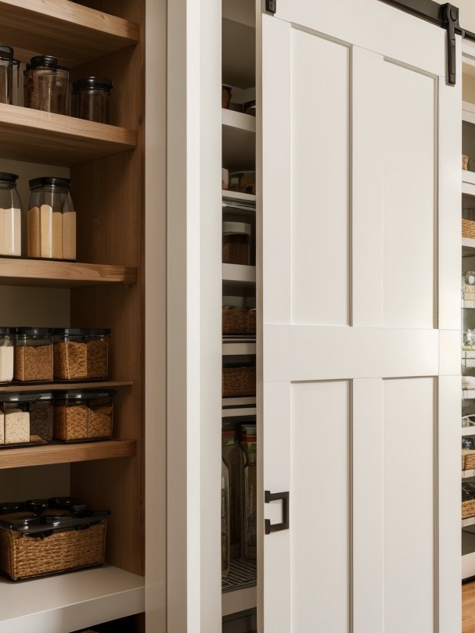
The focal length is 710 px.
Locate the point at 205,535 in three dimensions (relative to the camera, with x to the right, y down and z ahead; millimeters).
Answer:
(-66, 453, 1446)

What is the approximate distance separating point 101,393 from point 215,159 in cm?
57

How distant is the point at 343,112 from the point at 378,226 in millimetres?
291

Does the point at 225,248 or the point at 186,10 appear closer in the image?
the point at 186,10

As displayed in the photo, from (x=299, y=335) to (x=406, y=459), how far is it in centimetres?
53

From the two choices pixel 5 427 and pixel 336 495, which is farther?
pixel 336 495

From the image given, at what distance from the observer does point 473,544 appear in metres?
3.52

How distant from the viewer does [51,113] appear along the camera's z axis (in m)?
1.42

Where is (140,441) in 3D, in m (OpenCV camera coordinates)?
(-0.21, 0.28, 1.55)

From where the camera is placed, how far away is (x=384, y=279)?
181cm

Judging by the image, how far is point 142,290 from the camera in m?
1.53

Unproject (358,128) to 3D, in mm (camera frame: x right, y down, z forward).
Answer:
(296, -458, 1741)

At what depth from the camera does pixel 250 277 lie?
161 cm

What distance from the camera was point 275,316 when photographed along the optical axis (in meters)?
1.55

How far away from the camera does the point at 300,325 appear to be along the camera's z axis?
5.24 feet

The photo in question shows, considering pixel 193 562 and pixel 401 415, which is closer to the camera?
pixel 193 562

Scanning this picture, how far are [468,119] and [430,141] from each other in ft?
5.41

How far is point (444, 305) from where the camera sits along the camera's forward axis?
6.47 feet

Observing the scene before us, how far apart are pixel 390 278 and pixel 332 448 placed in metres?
0.48

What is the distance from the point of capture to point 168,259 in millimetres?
1474

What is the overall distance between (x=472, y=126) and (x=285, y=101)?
2.20 meters
